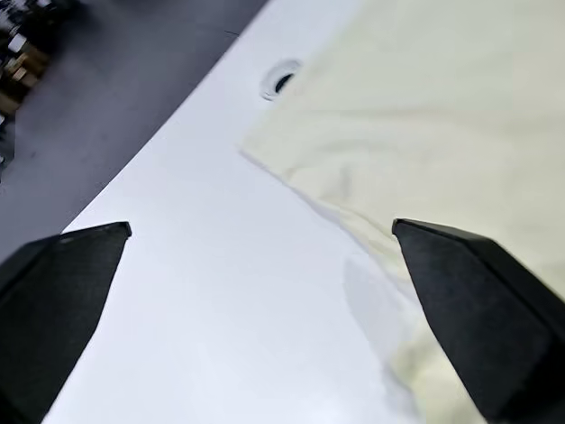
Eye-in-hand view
Question: More than 3 centimeters between the camera and point (81, 295)? True or false?
Answer: True

Question: Point (208, 359) from point (432, 139), distance? Roughly is fine.
Answer: Just about 27 centimeters.

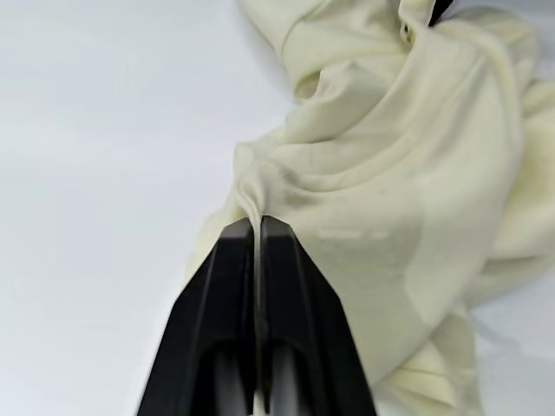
Question: More than 7 centimeters between the camera and point (391, 165)? True or false?
Answer: True

Question: Point (372, 175) from point (410, 181), distance? Roughly is fine.
Answer: Just about 2 centimeters.

